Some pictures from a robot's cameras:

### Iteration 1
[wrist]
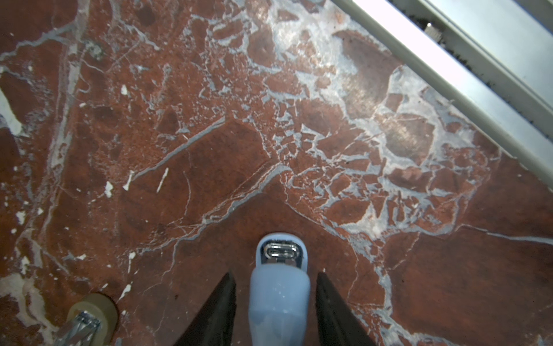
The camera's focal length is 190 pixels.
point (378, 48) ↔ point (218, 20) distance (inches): 3
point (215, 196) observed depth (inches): 4

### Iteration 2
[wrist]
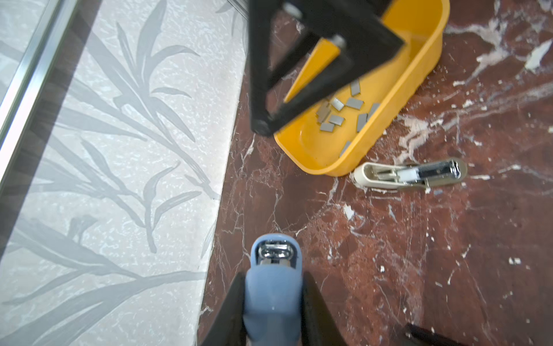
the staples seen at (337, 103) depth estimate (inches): 13
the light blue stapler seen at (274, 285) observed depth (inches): 3
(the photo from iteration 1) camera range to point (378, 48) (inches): 4

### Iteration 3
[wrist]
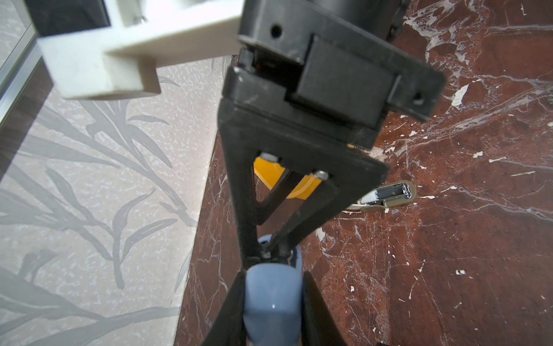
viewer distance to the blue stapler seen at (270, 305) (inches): 3

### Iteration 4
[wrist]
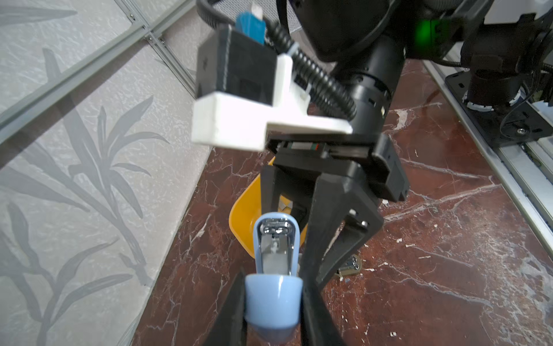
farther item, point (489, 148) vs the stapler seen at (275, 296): point (489, 148)
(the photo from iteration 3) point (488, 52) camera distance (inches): 9
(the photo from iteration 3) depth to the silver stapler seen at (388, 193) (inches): 10
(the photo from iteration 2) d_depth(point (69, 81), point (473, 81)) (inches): 6
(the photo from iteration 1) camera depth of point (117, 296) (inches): 5
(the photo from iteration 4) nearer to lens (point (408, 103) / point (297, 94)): point (297, 94)
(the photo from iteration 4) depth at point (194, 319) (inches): 15
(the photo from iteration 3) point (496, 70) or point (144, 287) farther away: point (144, 287)
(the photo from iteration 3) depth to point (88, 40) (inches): 3
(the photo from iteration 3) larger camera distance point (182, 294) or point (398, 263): point (182, 294)
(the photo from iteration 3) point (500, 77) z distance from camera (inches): 9
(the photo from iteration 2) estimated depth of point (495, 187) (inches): 8
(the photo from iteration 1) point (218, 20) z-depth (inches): 4
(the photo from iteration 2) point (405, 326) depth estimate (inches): 8
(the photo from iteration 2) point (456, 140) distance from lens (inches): 9
